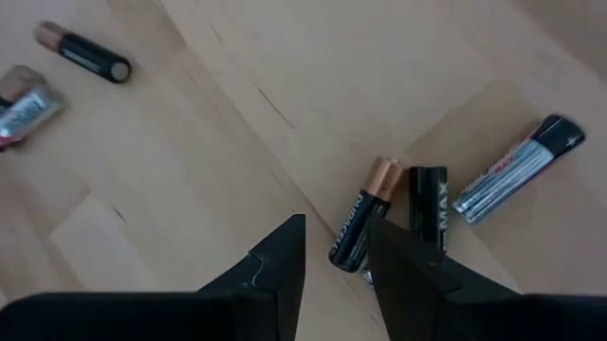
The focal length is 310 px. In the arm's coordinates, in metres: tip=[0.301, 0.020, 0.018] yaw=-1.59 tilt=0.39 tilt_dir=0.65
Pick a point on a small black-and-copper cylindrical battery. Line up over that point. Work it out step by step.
Small black-and-copper cylindrical battery: pixel (372, 203)
Where the gripper would land: (342, 215)
Error right in the image ≈ 0.012 m
Error up in the image ≈ 0.006 m
Image right, in the arm's axes = (cos(yaw), sin(yaw)) = (cos(-1.59), sin(-1.59)) = (-0.019, -1.000)
Image up, in the arm's axes = (-sin(yaw), cos(yaw)) = (1.000, -0.019)
Move = error right × image right + error up × image up = 0.012 × (-0.019, -1.000) + 0.006 × (1.000, -0.019) = (0.006, -0.012) m
New position = tip + move = (0.301, 0.020) + (0.006, -0.012) = (0.307, 0.008) m
Distance to move = √(0.006² + (-0.012)²) = 0.013 m
Already lined up (within 0.02 m)? 0.013 < 0.02, so yes
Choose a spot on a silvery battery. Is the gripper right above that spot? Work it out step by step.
Silvery battery: pixel (36, 105)
Where the gripper would land: (342, 215)
Error right in the image ≈ -0.156 m
Error up in the image ≈ 0.050 m
Image right, in the arm's axes = (cos(yaw), sin(yaw)) = (cos(-1.59), sin(-1.59)) = (-0.019, -1.000)
Image up, in the arm's axes = (-sin(yaw), cos(yaw)) = (1.000, -0.019)
Move = error right × image right + error up × image up = -0.156 × (-0.019, -1.000) + 0.050 × (1.000, -0.019) = (0.053, 0.155) m
New position = tip + move = (0.301, 0.020) + (0.053, 0.155) = (0.354, 0.175) m
Distance to move = √(0.053² + 0.155²) = 0.164 m
Lined up (within 0.02 m)? 0.164 ≥ 0.02, so no
